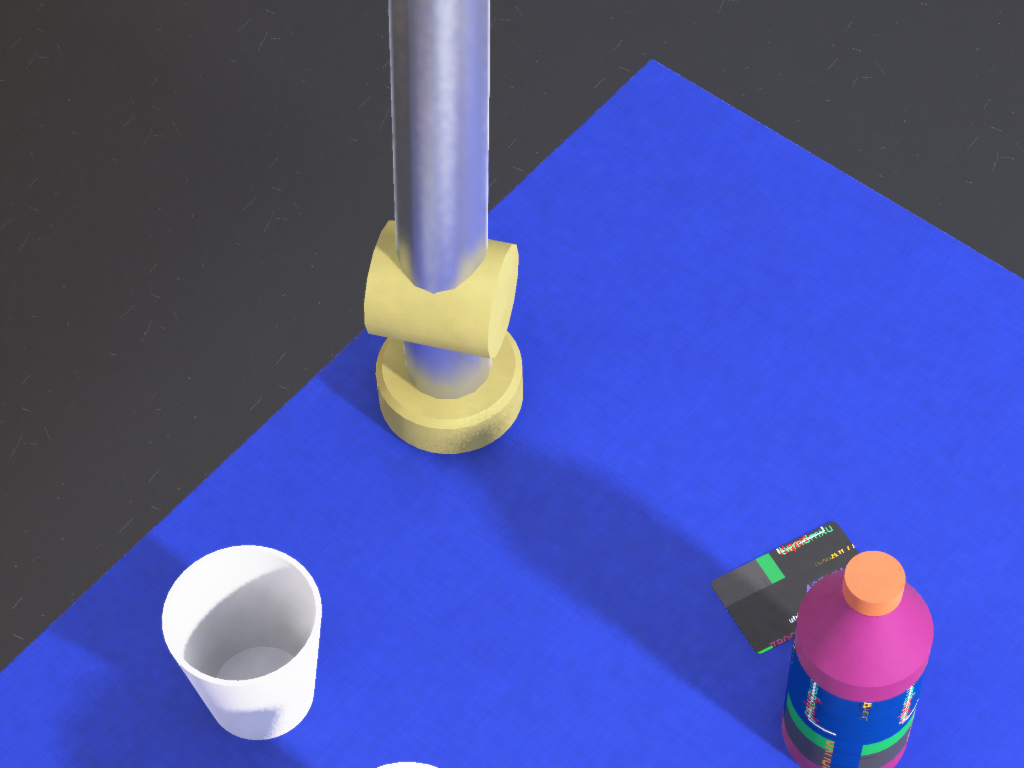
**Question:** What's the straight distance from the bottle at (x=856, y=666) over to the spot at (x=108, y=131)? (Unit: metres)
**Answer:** 1.66 m

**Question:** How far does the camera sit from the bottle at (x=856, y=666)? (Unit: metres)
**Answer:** 1.19 m

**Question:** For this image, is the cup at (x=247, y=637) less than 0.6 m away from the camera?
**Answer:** no

